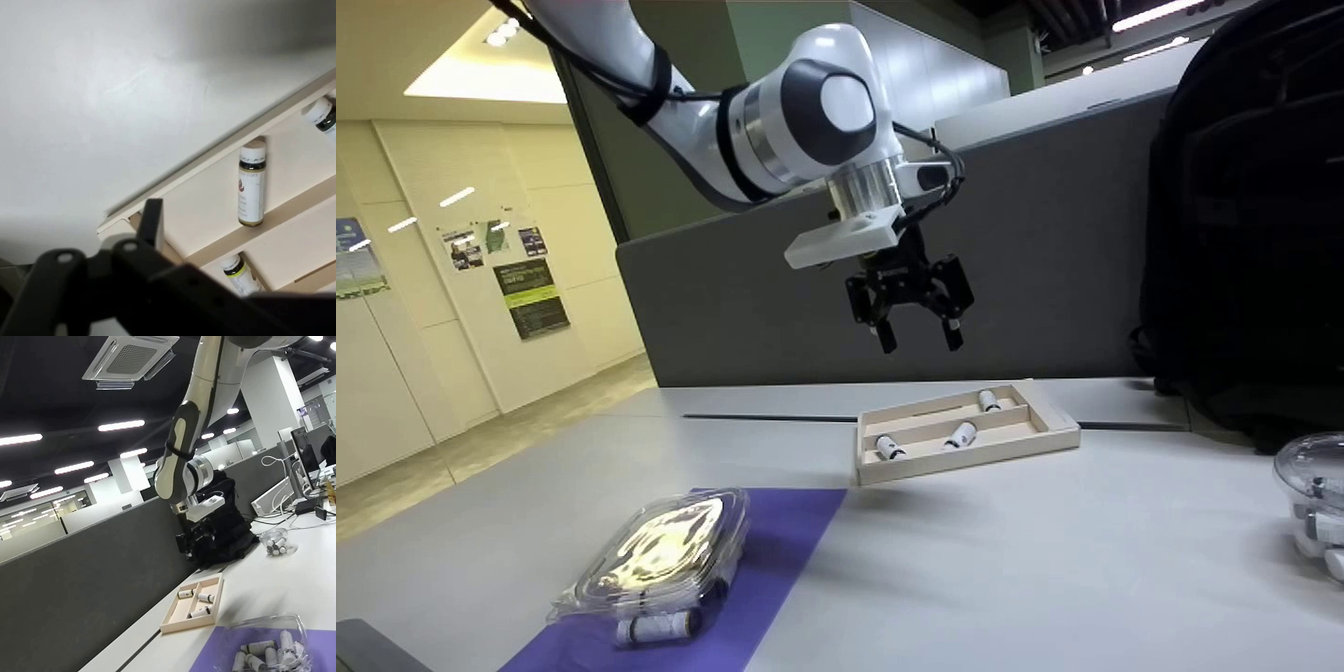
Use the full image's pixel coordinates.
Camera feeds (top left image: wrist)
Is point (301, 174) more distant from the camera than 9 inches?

yes

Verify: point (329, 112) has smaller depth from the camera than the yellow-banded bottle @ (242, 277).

yes

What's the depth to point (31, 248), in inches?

about 15.8 inches

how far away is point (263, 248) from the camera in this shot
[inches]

about 14.4 inches

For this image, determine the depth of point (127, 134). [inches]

about 13.1 inches

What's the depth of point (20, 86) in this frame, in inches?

about 12.8 inches

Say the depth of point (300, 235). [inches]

about 14.0 inches

